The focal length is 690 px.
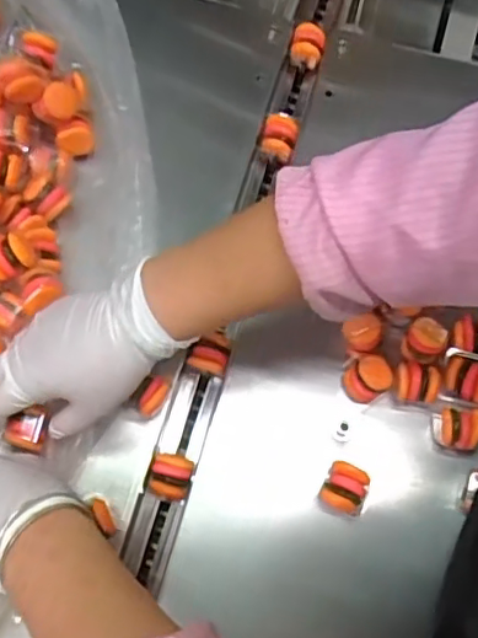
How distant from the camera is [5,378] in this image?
45.0cm

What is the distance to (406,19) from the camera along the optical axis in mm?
671

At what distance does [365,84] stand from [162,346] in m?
0.547

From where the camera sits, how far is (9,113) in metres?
0.564

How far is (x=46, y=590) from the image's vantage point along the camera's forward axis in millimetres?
359

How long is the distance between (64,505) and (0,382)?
97mm

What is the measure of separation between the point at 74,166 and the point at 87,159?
0.014 metres

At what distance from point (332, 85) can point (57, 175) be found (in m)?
0.419

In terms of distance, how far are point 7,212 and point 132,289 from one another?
0.172 meters

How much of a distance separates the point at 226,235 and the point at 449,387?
0.736 ft

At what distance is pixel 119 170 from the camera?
588mm

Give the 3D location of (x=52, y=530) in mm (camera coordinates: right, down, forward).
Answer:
(-105, 120, 391)

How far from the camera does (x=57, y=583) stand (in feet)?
1.174

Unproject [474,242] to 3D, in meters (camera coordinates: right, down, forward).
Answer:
(0.126, -0.040, 0.365)

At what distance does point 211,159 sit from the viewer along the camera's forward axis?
1.427 meters

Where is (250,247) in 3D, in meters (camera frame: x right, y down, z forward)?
(0.007, -0.042, 0.419)

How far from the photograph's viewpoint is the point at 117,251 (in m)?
0.551

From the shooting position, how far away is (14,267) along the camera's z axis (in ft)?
1.705
